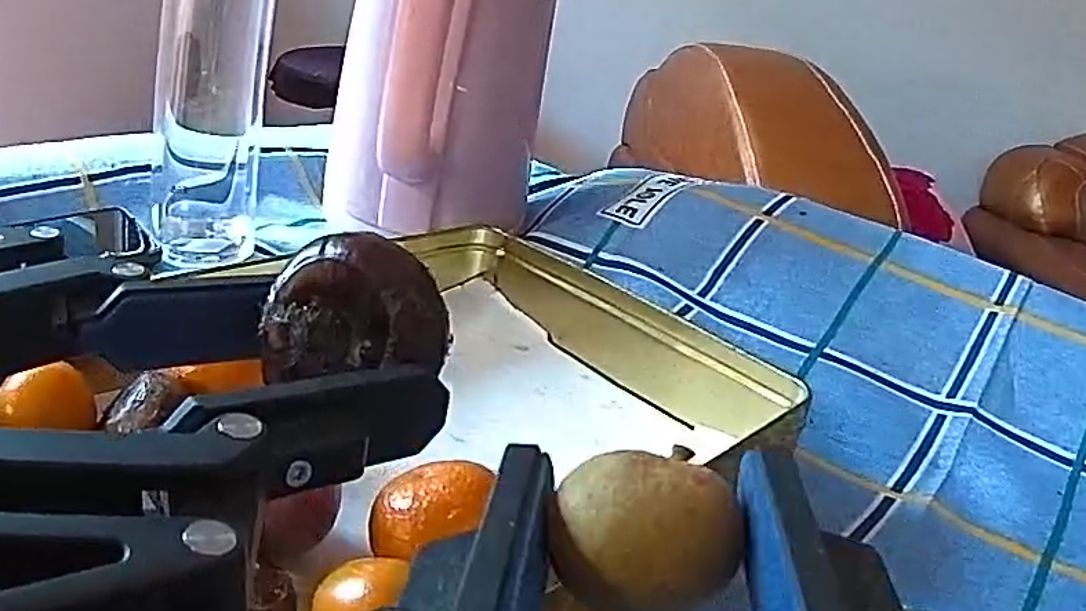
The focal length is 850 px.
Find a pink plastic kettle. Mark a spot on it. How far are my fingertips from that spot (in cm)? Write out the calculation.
Where the fingertips would meet: at (646, 485), depth ≈ 12.9 cm
Pink plastic kettle: at (445, 51), depth ≈ 42.8 cm
Ahead = object depth - fingertip depth = 42.8 - 12.9 = 29.9 cm
Right of the fingertips ≈ -10.3 cm
Down from the fingertips ≈ -14.1 cm
Straight-line distance = √(ahead² + right² + down²) = √(29.9² + (-10.3)² + (-14.1)²) = 34.6 cm
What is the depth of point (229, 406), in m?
0.121
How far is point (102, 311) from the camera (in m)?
0.141
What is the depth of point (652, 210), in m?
0.540
